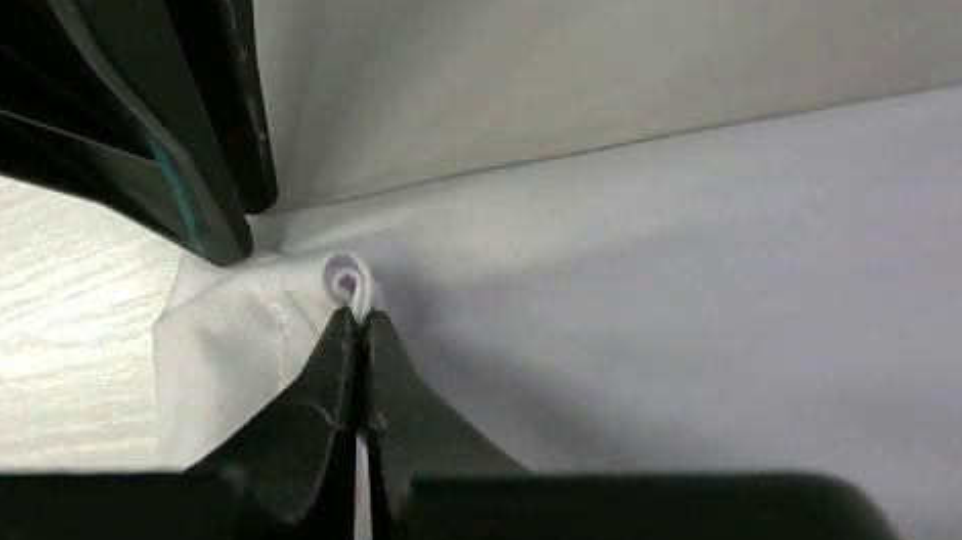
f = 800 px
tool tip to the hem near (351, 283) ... 0.011 metres
